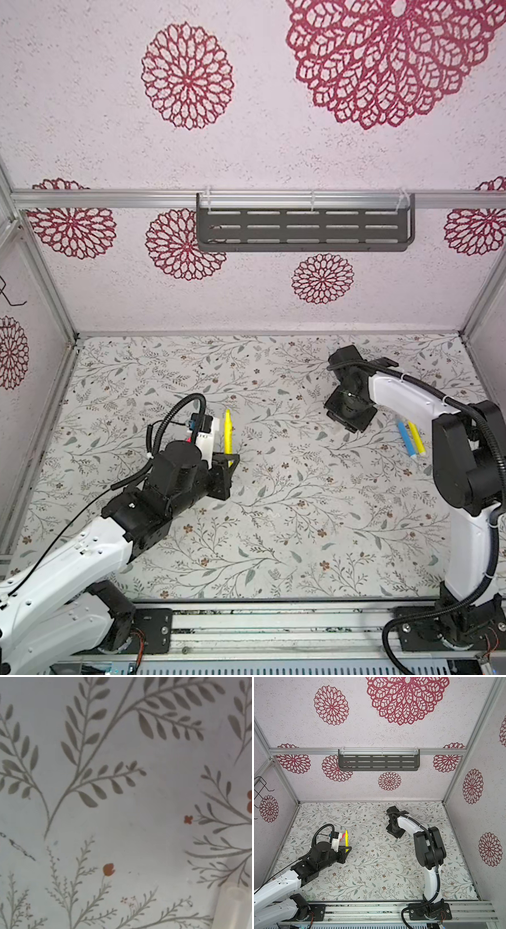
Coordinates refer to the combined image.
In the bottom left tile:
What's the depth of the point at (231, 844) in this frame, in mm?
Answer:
About 112 millimeters from the camera.
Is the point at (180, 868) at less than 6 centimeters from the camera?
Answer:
no
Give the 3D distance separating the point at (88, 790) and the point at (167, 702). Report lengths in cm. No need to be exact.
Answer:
Just about 5 centimeters.
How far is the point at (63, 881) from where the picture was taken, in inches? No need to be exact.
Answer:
6 inches or so.
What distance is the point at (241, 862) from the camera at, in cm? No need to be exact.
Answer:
Roughly 11 centimeters.
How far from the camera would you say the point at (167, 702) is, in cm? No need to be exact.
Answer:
12 centimeters, roughly.
